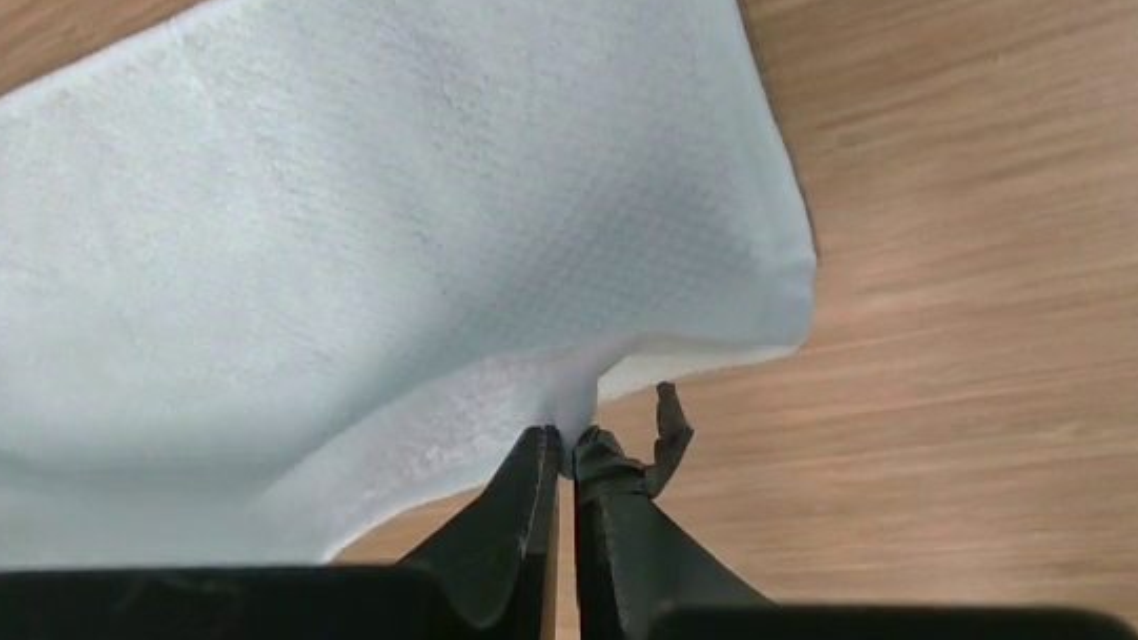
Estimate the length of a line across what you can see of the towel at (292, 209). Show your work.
Actual span ~ 16.5 cm
Endpoints: (201, 5), (421, 499)
Span in pixels = sqrt((421 - 201)**2 + (499 - 5)**2) = 541 px
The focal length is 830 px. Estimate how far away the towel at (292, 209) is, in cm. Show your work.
Depth = focal length * actual span / span in pixels = 830 * 16.5 / 541 = 25.3 cm
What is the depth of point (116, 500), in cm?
35.9
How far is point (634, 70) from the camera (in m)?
0.204
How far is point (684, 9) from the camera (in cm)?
19.4
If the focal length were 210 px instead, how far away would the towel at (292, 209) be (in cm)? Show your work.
Depth = focal length * actual span / span in pixels = 210 * 16.5 / 541 = 6.4 cm
